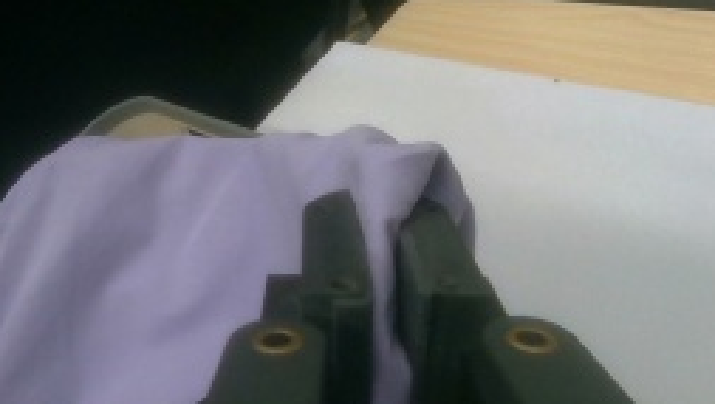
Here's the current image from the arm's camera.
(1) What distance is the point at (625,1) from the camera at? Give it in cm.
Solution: 143.0 cm
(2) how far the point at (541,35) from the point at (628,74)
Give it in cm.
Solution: 8.0 cm
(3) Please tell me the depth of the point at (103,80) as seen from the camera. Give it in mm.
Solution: 1119 mm
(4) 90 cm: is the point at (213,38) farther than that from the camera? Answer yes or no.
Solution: yes
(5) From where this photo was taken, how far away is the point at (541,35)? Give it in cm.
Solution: 45.6 cm
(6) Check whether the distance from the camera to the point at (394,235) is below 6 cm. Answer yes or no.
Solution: no
